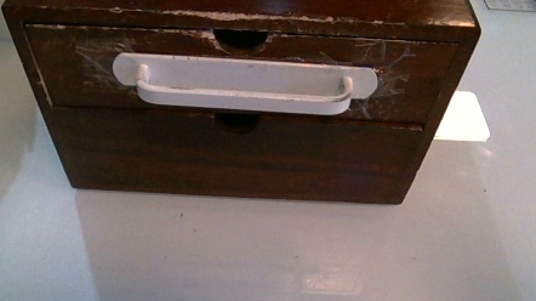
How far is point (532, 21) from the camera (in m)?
0.776
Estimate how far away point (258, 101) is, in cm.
36.4
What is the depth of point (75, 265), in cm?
46.3
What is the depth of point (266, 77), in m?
0.385
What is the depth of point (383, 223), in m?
0.493
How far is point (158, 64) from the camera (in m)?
0.365
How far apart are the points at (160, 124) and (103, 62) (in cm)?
7.1
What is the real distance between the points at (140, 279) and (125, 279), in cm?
2.6
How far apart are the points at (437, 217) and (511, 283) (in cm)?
9.5
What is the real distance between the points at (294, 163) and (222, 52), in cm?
13.0
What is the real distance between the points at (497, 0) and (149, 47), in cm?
70.3
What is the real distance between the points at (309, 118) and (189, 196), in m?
0.144
